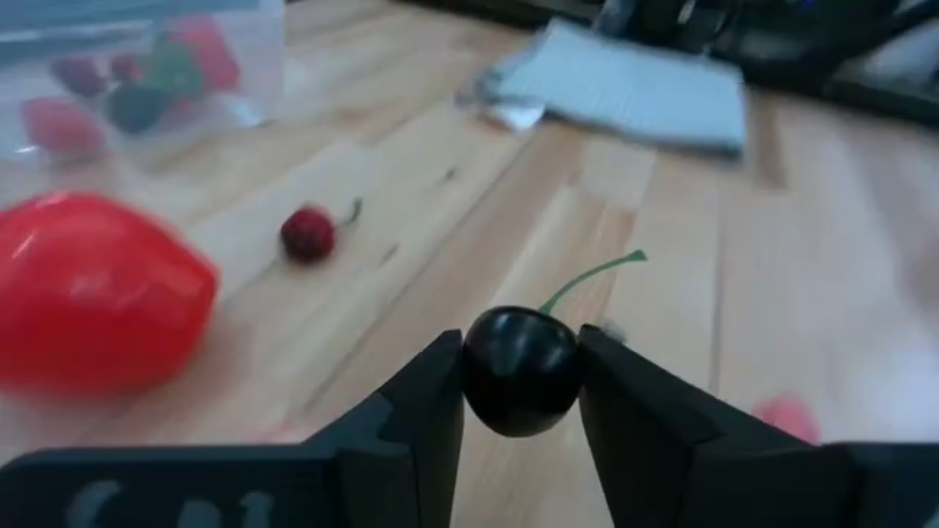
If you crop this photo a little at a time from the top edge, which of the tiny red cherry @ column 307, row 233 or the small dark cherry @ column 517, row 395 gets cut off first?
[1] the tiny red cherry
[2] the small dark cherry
1
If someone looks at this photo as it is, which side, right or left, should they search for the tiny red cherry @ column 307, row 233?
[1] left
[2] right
1
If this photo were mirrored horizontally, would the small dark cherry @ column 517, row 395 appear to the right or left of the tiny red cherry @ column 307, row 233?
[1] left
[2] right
1
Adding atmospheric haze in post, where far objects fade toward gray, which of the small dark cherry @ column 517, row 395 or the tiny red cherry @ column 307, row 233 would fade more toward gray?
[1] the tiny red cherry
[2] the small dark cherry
1
